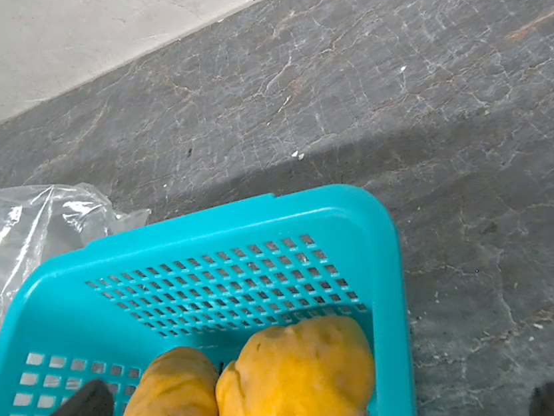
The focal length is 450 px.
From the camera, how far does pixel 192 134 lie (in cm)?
46.0

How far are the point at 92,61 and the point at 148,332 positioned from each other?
0.441 metres

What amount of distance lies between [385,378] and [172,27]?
1.725 ft

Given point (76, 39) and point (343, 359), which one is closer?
point (343, 359)

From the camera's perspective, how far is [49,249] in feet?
1.398

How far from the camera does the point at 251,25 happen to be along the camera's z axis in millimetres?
476

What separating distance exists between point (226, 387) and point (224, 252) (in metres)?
0.065

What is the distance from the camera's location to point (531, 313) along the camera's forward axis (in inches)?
9.11

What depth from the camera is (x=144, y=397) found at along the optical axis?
0.268m

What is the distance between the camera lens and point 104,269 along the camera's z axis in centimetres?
28.8

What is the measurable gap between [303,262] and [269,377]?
54 millimetres

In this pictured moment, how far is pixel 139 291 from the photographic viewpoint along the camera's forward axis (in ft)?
0.993

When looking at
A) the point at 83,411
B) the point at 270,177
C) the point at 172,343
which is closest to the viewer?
the point at 83,411

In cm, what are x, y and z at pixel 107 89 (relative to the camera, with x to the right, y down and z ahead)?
(-21.7, -14.7, 59.8)

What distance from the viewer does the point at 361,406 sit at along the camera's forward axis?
9.22 inches

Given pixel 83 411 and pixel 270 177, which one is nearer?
pixel 83 411

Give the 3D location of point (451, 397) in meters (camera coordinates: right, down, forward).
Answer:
(0.093, 0.092, 0.241)

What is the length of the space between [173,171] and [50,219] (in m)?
0.109

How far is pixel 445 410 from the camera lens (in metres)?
0.241

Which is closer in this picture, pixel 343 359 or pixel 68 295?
pixel 343 359

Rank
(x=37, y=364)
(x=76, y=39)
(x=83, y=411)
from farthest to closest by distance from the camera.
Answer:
1. (x=76, y=39)
2. (x=37, y=364)
3. (x=83, y=411)

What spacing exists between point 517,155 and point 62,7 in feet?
1.819

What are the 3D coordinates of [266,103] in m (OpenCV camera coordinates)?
(-0.009, -0.092, 0.414)
